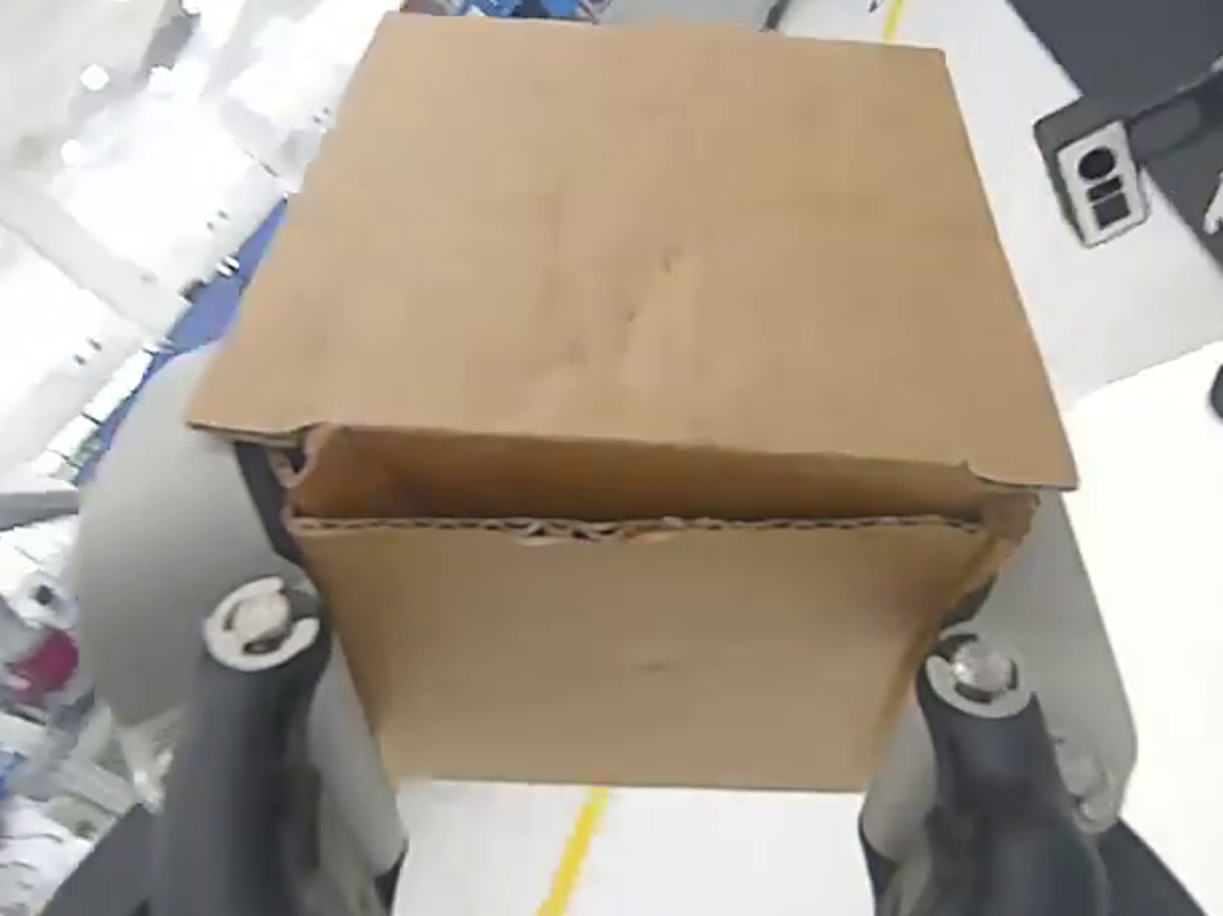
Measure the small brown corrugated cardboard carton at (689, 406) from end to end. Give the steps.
True size ~ 8.4 cm
Endpoints: (200, 388), (1059, 421)
Size in pixels = sqrt((1059 - 200)**2 + (421 - 388)**2) = 860 px
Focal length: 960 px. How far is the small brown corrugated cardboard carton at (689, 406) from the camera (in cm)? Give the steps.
Depth = focal length * true size / size in pixels = 960 * 8.4 / 860 = 9.4 cm
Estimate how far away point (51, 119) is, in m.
7.336
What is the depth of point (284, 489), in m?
0.095
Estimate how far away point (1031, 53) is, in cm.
292.9
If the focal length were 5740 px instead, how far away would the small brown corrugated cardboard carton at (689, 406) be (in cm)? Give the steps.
Depth = focal length * true size / size in pixels = 5740 * 8.4 / 860 = 56.1 cm
